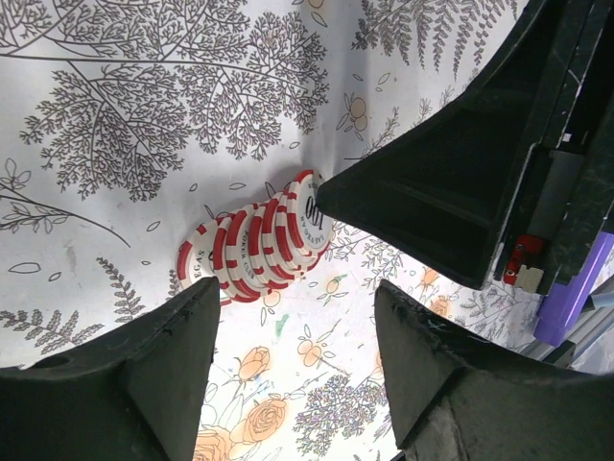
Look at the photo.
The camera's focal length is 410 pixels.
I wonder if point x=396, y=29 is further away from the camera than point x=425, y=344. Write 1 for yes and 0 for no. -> 1
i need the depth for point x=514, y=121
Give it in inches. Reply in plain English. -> 5.1 in or so.
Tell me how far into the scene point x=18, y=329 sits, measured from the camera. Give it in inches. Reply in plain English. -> Approximately 5.4 in.
